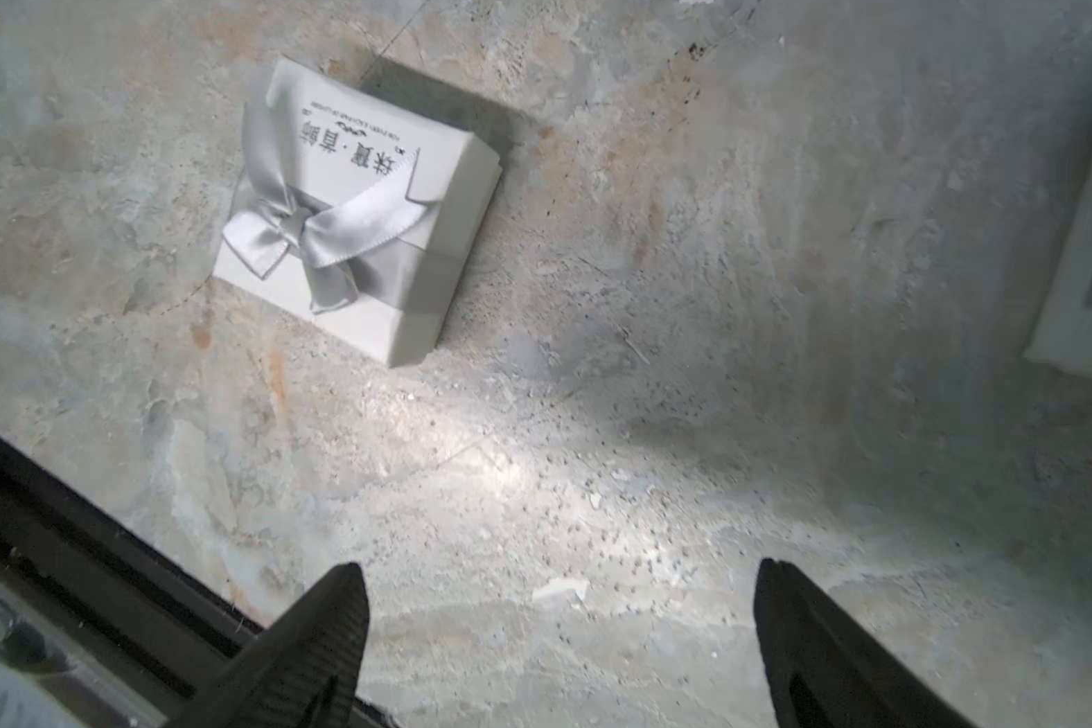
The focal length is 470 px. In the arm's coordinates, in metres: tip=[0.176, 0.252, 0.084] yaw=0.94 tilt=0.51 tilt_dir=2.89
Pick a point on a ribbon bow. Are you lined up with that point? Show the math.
Ribbon bow: at (273, 227)
Spot straight below the gripper: (597, 476)
Gap right in the picture: about -0.104 m
Gap up in the picture: about 0.081 m
Picture right, in the arm's axes = (cos(yaw), sin(yaw)) = (cos(0.94), sin(0.94)) = (0.590, 0.808)
Picture up, in the arm's axes = (-sin(yaw), cos(yaw)) = (-0.808, 0.590)
Move = gap right * picture right + gap up * picture up = -0.104 * (0.590, 0.808) + 0.081 * (-0.808, 0.590) = (-0.127, -0.036) m
New position = tip + move = (0.176, 0.252) + (-0.127, -0.036) = (0.049, 0.216) m
Length of the move = sqrt((-0.127)^2 + (-0.036)^2) = 0.132 m
Lined up (within 0.02 m)? 0.132 >= 0.02, so no
